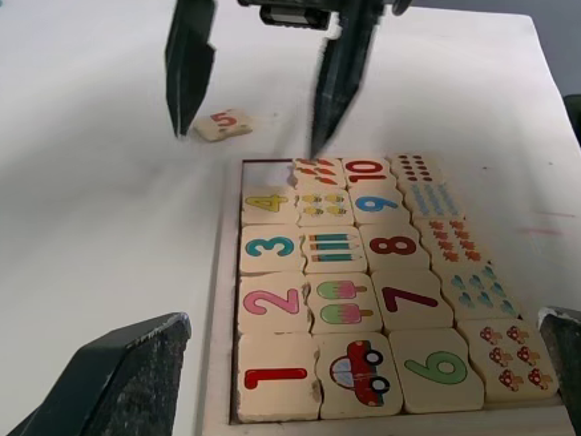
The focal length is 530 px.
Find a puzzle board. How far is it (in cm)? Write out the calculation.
Pixel: (367, 328)
Edges: (213, 308), (512, 295)
Size in the image = sqrt((512 - 213)^2 + (308 - 295)^2) = 299 px
Physical size: about 12.3 cm
Distance = focal length * physical size / size in the image = 530 * 12.3 / 299 = 21.8 cm
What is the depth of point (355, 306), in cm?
20.8
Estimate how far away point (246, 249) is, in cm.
23.4
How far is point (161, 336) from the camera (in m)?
0.086
